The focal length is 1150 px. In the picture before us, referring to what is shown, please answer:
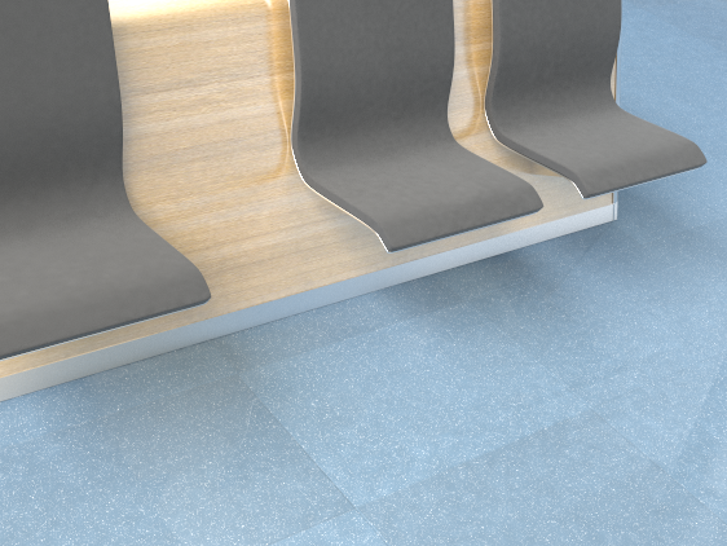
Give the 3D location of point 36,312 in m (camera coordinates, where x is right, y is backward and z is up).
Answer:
(-0.62, -2.16, -0.08)

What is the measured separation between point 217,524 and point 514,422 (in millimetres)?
804

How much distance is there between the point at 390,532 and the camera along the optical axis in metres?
2.41

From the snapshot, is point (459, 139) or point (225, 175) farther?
point (459, 139)

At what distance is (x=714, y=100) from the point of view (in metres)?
4.64

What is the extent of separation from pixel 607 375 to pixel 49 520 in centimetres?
147

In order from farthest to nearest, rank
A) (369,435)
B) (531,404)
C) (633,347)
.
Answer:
1. (633,347)
2. (531,404)
3. (369,435)

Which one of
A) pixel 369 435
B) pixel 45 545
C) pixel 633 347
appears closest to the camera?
pixel 45 545

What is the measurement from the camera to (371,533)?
240cm

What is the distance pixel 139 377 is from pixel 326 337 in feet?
1.66

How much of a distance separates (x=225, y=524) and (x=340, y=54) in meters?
1.17

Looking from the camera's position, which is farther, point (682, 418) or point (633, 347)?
point (633, 347)

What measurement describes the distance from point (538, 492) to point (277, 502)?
600mm

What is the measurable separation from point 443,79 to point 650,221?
104 cm

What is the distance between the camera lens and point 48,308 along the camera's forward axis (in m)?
2.18

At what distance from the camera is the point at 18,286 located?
87.9 inches

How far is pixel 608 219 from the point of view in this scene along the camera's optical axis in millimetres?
3666

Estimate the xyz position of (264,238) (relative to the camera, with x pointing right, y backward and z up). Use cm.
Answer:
(-25, -288, 9)

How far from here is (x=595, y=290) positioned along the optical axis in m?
3.32

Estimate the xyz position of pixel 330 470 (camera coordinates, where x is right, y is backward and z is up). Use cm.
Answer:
(-7, -253, -44)

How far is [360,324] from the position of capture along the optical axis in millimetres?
2999

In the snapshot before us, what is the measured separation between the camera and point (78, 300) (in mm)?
2214

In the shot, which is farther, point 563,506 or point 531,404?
point 531,404
